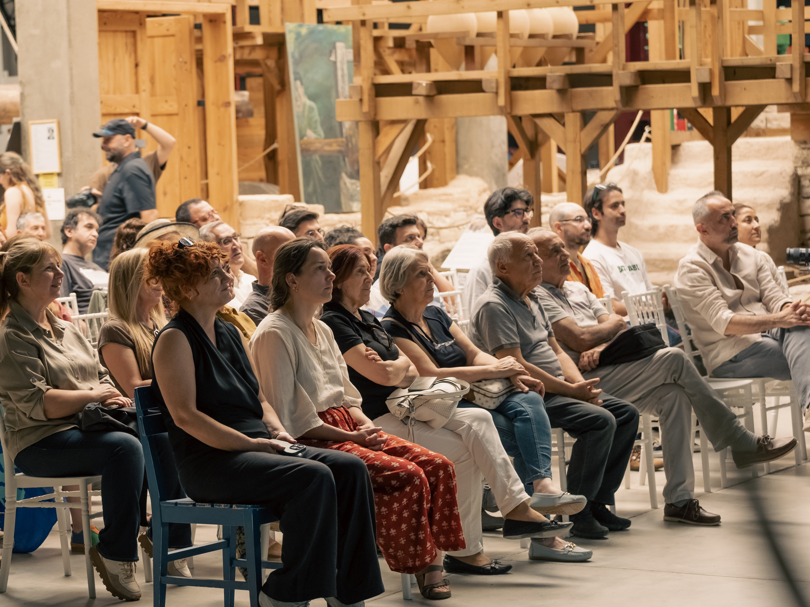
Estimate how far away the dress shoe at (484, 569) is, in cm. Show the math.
Edges: (443, 562), (511, 568)
Physical size parallel to the image plane ~ 26.8 cm
Size in the image = sqrt((511 - 443)**2 + (568 - 562)**2) = 68 px
Focal length ~ 2420 px
Depth = focal length * physical size / size in the image = 2420 * 26.8 / 68 = 953.8 cm
